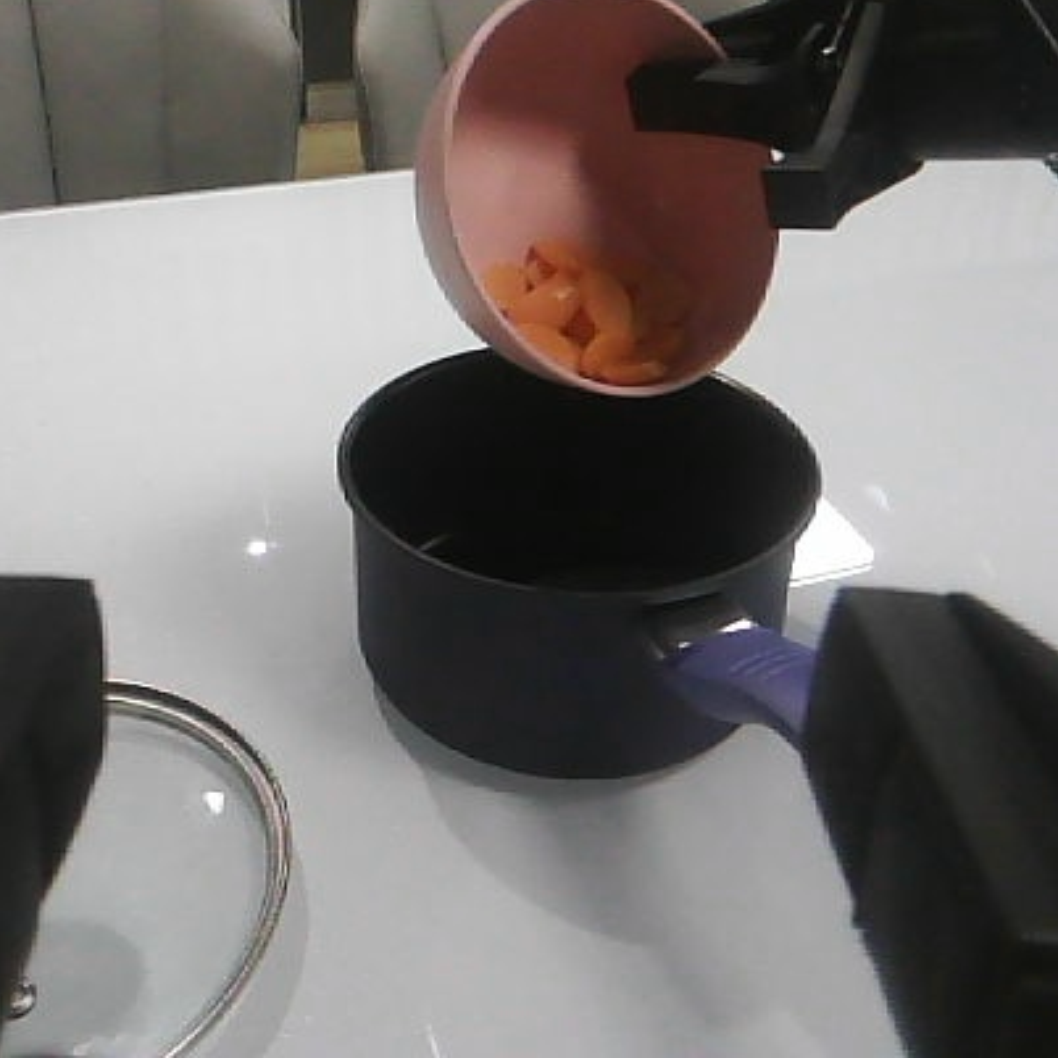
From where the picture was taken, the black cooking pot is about 53 centimeters away.
